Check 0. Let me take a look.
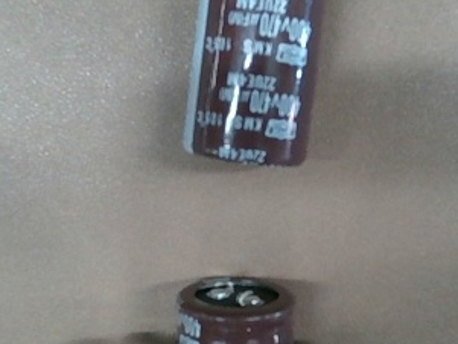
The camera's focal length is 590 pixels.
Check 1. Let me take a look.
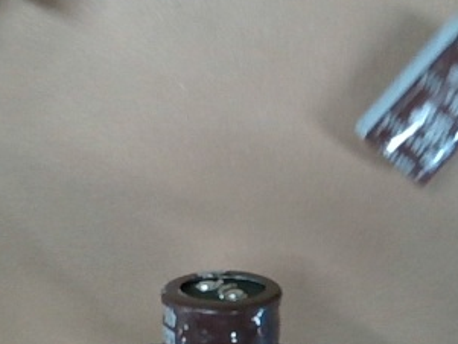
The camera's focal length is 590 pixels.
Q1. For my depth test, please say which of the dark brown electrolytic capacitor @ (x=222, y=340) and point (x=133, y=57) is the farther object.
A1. point (x=133, y=57)

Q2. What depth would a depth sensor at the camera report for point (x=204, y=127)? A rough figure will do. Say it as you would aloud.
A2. twenty-one centimetres

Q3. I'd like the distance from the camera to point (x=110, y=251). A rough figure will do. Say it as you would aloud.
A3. twenty-two centimetres

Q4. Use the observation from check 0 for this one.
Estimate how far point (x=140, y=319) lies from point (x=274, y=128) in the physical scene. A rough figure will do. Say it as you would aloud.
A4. seven centimetres

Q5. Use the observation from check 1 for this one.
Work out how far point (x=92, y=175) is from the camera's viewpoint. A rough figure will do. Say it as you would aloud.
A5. twenty-one centimetres

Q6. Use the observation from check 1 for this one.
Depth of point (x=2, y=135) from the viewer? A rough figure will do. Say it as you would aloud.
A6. twenty-one centimetres

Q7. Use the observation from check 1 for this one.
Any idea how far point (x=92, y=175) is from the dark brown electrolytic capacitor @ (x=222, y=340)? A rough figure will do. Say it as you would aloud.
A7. ten centimetres

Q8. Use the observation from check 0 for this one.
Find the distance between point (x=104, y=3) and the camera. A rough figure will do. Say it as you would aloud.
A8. sixteen centimetres

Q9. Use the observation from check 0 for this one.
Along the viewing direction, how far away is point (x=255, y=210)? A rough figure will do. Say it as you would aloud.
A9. sixteen centimetres

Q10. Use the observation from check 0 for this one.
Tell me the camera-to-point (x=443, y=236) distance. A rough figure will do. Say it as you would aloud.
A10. sixteen centimetres

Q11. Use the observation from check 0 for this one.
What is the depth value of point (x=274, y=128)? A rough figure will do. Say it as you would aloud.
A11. thirteen centimetres

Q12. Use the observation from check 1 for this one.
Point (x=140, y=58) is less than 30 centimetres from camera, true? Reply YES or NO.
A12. YES

